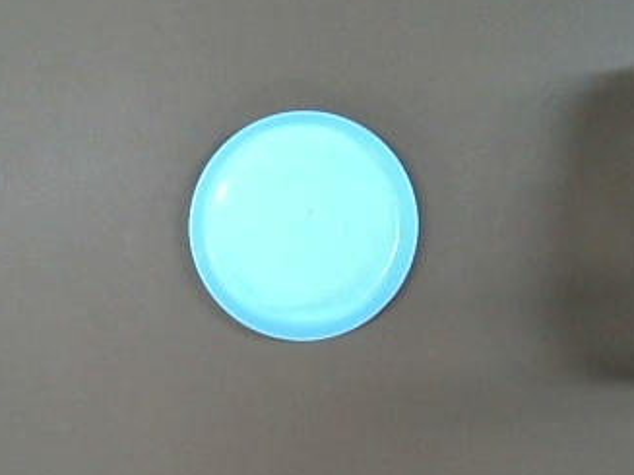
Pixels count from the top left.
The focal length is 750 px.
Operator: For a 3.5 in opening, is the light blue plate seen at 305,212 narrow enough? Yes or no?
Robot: No
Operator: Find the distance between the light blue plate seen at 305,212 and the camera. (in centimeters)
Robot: 62.0 cm
